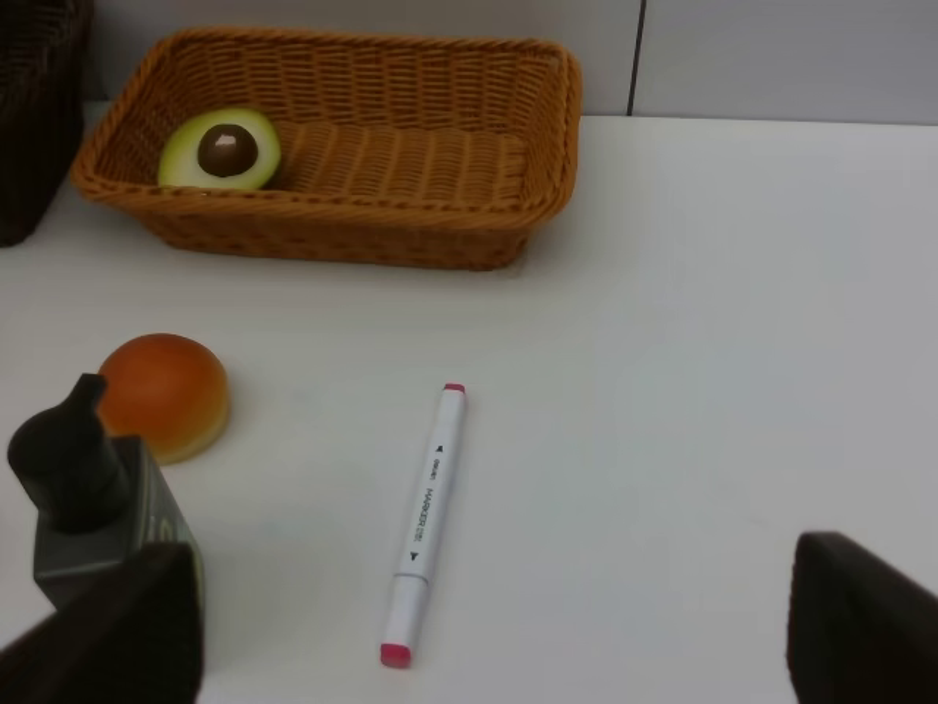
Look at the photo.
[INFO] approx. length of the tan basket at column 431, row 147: 0.29 m
